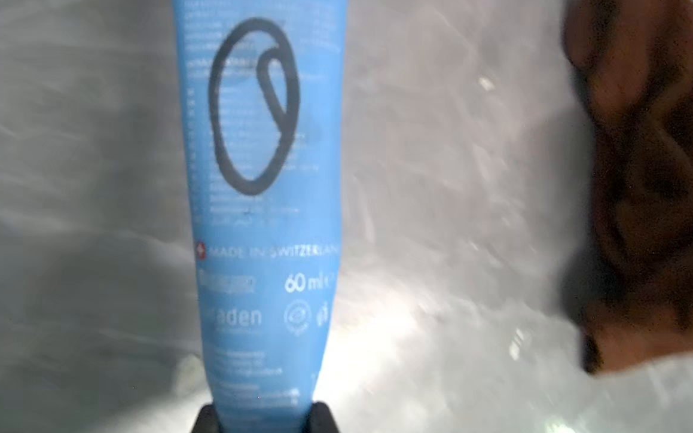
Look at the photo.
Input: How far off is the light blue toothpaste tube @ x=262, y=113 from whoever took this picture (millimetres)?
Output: 81 mm
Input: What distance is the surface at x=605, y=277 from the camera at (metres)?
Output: 0.229 m
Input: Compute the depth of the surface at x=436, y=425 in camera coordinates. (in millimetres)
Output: 181 mm
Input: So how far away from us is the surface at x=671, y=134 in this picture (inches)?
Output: 9.4 in
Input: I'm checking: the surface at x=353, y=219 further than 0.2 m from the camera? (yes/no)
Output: no
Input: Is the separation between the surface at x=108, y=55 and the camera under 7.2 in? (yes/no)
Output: yes
